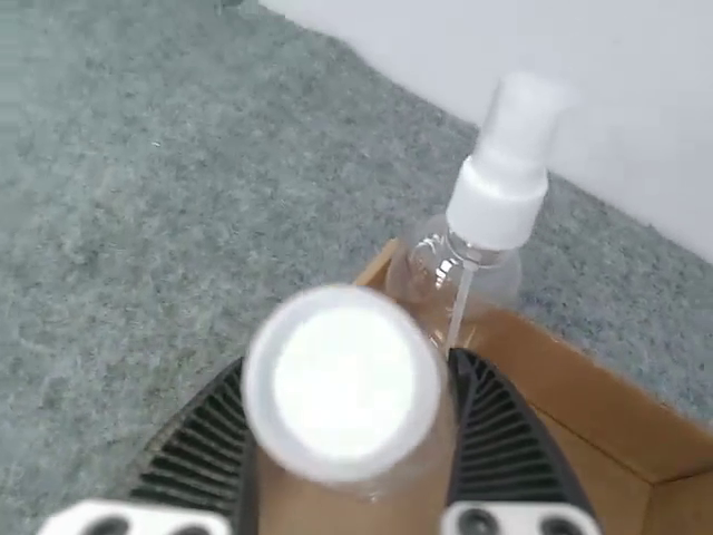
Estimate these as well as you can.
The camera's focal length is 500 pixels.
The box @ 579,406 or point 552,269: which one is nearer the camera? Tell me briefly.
The box @ 579,406, I think.

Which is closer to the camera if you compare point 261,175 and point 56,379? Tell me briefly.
It looks like point 56,379 is nearer.

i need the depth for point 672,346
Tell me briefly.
0.260 m or so.

